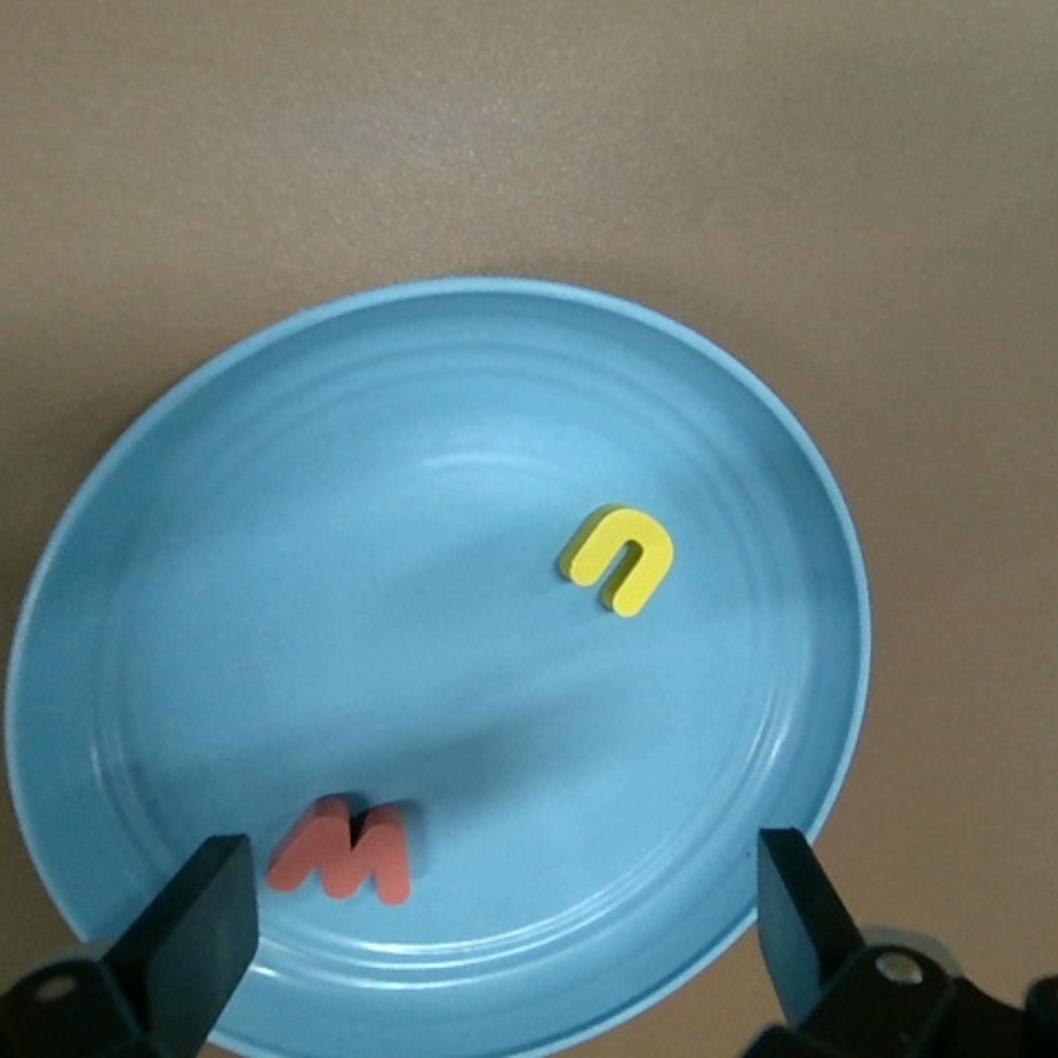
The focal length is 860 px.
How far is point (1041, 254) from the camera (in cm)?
23.1
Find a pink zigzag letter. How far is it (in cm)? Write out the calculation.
Location: (318, 843)
Opposite edges: (282, 840), (407, 856)
Apparent size = sqrt((407 - 282)^2 + (856 - 840)^2) = 126 px
True size: about 3.0 cm
Distance = focal length * true size / apparent size = 860 * 3.0 / 126 = 20.5 cm
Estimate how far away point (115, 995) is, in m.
0.102
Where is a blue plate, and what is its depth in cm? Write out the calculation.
Location: (298, 600)
Opposite edges: (12, 667), (867, 667)
Apparent size = 867 - 12 = 855 px
True size: about 19.2 cm
Distance = focal length * true size / apparent size = 860 * 19.2 / 855 = 19.3 cm
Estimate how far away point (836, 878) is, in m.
0.268
